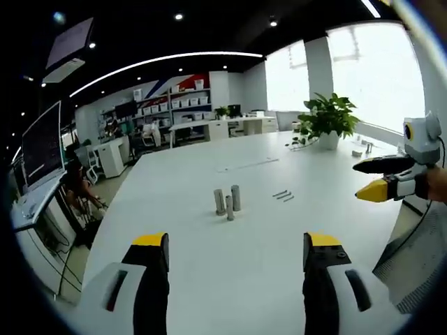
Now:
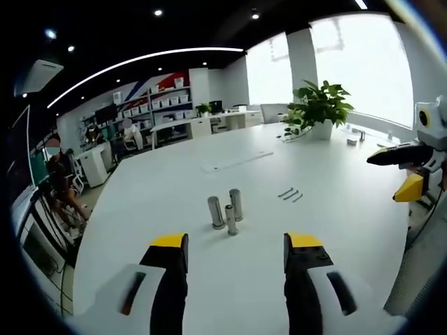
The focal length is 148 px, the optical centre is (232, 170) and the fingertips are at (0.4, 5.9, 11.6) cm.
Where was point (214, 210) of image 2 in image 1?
[218, 200]
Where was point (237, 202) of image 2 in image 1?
[237, 195]
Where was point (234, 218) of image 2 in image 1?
[232, 207]
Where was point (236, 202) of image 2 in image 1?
[236, 195]
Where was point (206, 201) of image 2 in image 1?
[212, 193]
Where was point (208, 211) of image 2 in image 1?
[214, 201]
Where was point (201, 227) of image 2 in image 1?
[207, 213]
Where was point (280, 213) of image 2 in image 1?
[271, 209]
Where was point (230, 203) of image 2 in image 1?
[230, 195]
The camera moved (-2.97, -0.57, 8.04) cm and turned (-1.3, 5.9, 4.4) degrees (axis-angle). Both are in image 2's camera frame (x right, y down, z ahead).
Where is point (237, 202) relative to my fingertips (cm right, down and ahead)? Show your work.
In image 1: (237, 195)
Lens distortion: too large to triangulate
Estimated depth ~ 26.4 cm
Right of the camera = (x - centre x) * depth / focal length = (237 - 232) * 26.4 / 148 = 0.9 cm
Down from the camera = (y - centre y) * depth / focal length = (202 - 170) * 26.4 / 148 = 5.7 cm
Offset = (right, down, depth) - fingertips = (0.9, 5.7, 26.4) - (0.4, 5.9, 11.6) = (0.5, -0.2, 14.8) cm
Between the fingers? no
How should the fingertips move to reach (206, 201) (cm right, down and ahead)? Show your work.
In image 1: (212, 193)
Lens distortion: small
With the camera's turn undone = (212, 193) rotated by (1.3, -5.9, -4.4) degrees = (198, 192)
Disparity in y = 192 - 201 = -9 px, too small to triangulate
Estimated depth ~ 35.2 cm
Right of the camera ~ -6.3 cm
Down from the camera ~ 7.6 cm
Offset = (right, down, depth) - fingertips = (-6.3, 7.6, 35.2) - (0.4, 5.9, 11.6) = (-6.7, 1.7, 23.6) cm
Between the fingers? no
